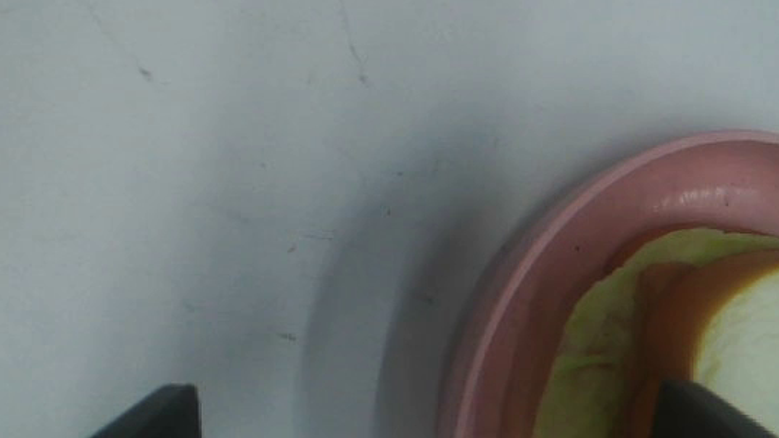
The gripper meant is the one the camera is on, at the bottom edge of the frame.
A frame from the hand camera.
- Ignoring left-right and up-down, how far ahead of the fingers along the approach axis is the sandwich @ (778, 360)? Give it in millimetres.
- Around 81 mm
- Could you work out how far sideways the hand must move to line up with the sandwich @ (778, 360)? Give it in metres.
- Right 0.103 m
